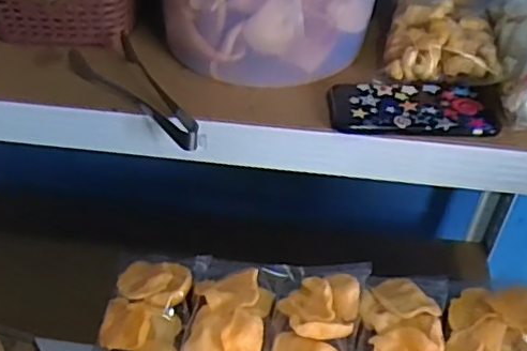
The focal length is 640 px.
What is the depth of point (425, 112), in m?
0.58
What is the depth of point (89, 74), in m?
0.59
